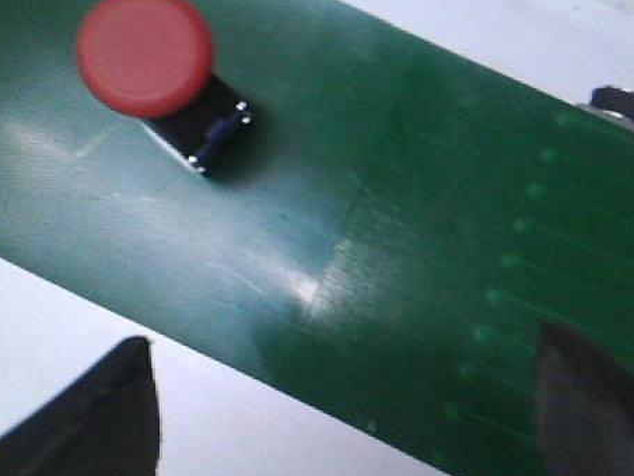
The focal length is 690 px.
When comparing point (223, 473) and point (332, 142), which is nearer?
point (332, 142)

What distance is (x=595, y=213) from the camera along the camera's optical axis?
261mm

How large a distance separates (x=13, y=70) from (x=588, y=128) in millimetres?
224

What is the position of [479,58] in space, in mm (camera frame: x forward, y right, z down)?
(338, 81, -90)

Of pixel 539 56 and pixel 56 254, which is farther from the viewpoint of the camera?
pixel 539 56

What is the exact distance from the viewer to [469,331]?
0.843 ft

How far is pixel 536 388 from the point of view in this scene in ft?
0.376

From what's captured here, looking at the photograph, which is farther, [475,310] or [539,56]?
[539,56]

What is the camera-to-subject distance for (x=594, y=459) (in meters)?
0.093

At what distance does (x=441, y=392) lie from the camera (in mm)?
254

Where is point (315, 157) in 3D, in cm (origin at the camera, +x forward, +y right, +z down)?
(26.4, -0.1, -3.1)

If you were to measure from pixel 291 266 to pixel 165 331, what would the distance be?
0.051 meters

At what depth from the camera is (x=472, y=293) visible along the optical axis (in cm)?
25.8

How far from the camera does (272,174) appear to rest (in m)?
0.264

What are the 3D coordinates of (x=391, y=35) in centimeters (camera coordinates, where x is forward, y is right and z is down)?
(26.9, 2.9, -8.0)

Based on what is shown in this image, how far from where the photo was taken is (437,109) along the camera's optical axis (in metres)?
0.266

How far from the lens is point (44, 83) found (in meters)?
0.268

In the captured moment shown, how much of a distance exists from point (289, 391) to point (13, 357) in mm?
147

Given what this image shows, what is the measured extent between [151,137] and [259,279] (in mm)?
69

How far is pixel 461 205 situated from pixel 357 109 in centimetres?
5.5

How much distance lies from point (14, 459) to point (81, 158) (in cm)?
20.0
